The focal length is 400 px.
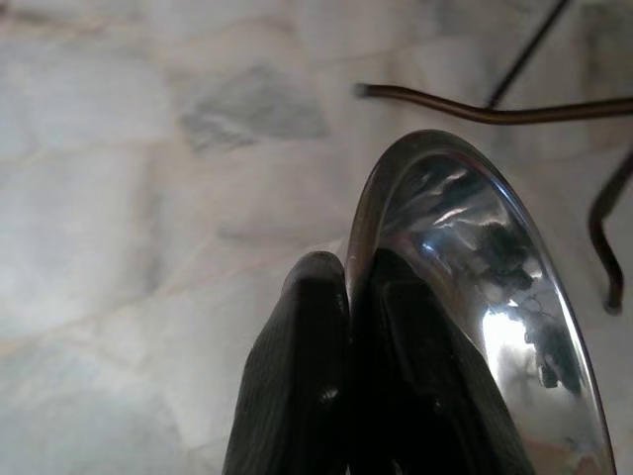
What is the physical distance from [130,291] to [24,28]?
1.871ft

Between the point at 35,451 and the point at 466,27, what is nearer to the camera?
the point at 35,451

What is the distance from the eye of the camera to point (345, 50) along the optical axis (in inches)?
31.36

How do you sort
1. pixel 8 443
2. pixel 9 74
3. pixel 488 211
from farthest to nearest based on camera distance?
pixel 9 74
pixel 8 443
pixel 488 211

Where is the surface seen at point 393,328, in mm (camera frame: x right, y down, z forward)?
(12, 15, 66)

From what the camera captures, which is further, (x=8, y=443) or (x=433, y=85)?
(x=433, y=85)

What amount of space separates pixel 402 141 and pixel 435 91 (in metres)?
0.749

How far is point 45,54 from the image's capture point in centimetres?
76.6

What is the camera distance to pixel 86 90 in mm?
761

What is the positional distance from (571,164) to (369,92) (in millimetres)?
448

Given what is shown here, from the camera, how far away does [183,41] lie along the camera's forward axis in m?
0.776

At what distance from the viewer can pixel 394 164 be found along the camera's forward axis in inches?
4.71

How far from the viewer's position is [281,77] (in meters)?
0.780

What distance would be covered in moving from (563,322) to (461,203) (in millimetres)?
84

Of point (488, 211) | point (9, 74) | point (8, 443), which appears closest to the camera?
point (488, 211)

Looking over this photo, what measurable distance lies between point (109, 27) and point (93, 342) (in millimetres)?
598

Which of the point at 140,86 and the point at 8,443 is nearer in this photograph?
the point at 8,443

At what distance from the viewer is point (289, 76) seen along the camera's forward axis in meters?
0.782

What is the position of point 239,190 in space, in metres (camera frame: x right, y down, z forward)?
(-0.147, -0.086, 0.728)

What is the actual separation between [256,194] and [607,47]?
0.821m

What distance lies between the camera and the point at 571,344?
0.641ft

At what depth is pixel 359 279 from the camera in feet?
0.273

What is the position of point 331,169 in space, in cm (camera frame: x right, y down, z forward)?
(2.2, -13.1, 77.0)
